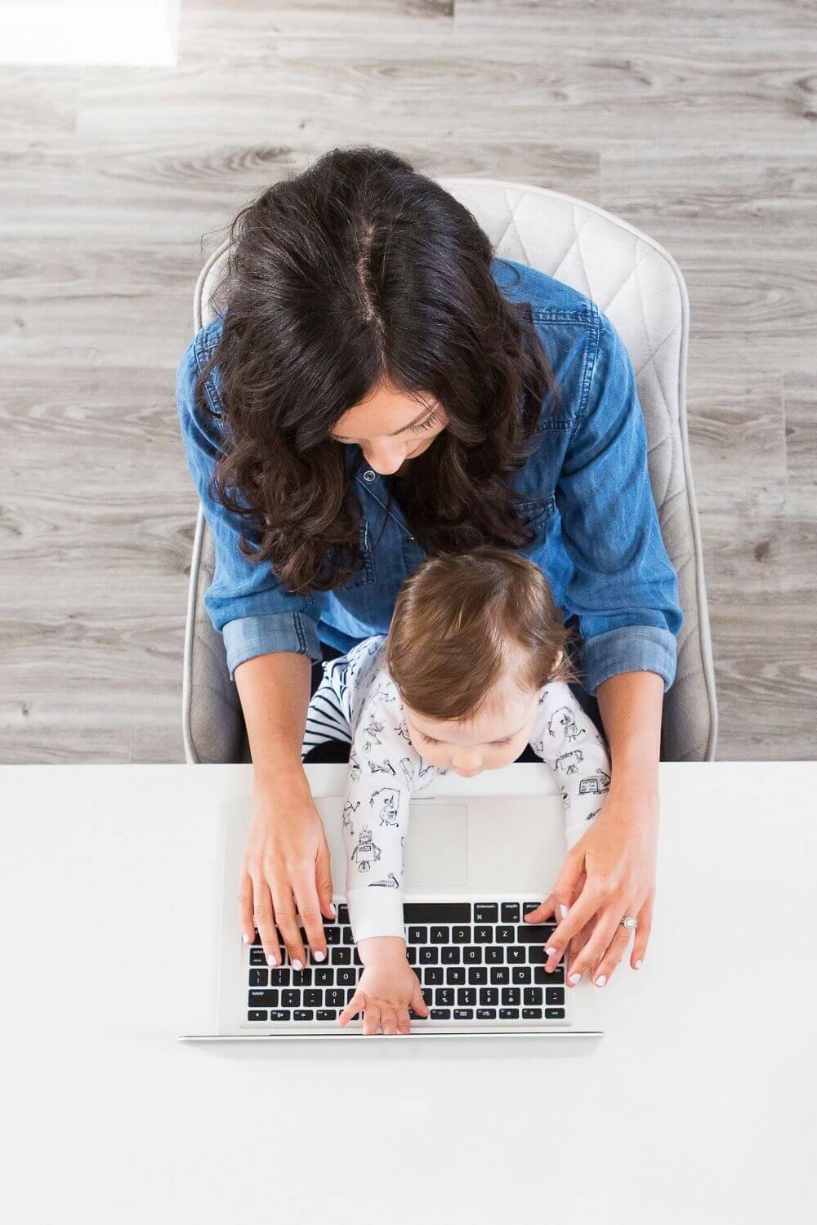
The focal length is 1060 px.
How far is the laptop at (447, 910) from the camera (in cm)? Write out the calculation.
Edge pixels: (183, 1040), (600, 1032)
True size ~ 36.0 cm
Size in the image = sqrt((600 - 183)**2 + (1040 - 1032)**2) = 417 px
Distance = focal length * true size / size in the image = 1060 * 36.0 / 417 = 91.5 cm
